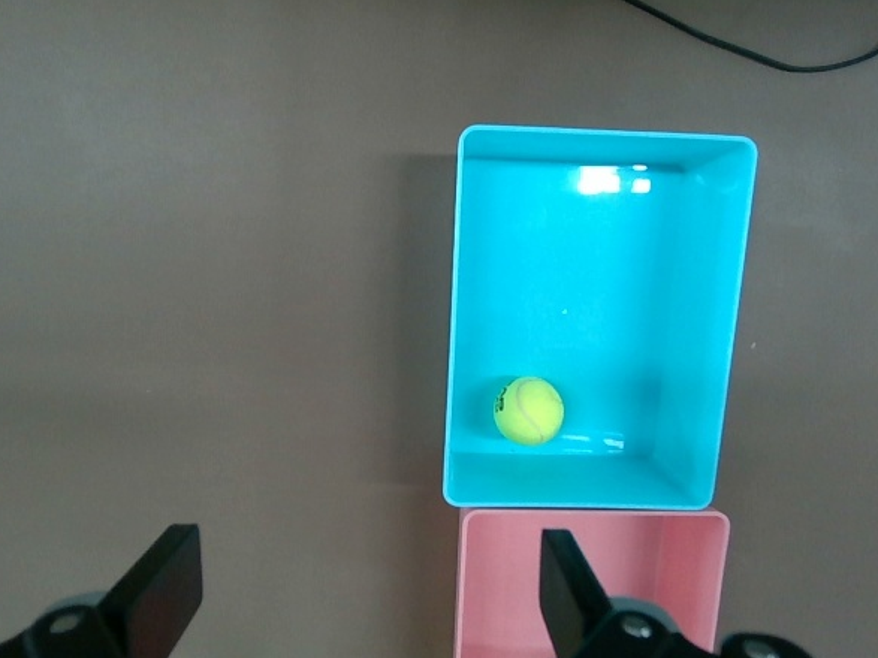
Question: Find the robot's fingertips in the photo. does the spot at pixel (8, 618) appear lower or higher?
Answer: The spot at pixel (8, 618) is lower in the photo.

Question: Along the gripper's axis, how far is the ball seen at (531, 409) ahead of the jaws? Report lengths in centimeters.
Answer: It's 35.4 cm.

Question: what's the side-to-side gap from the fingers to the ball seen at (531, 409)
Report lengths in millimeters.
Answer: Close to 121 mm to the right.

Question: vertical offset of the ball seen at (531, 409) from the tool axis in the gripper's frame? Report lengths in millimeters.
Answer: Shift 52 mm down.

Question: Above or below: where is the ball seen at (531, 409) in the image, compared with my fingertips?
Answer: In the image, the ball seen at (531, 409) is above the fingertips.

